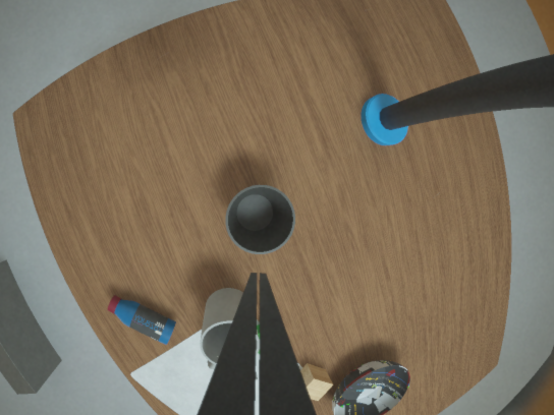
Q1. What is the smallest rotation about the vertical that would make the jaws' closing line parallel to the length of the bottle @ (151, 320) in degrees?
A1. 28

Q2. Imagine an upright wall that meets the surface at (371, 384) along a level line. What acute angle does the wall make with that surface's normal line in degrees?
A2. 1

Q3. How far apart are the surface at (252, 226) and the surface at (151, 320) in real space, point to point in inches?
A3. 8.7

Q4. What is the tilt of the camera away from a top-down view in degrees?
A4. 12

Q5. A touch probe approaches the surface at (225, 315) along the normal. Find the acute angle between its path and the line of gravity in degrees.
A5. 90

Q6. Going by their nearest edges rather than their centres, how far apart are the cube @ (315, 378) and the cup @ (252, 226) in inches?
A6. 10.7

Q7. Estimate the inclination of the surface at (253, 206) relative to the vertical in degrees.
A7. 90

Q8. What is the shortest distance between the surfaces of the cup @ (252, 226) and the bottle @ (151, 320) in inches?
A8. 7.2

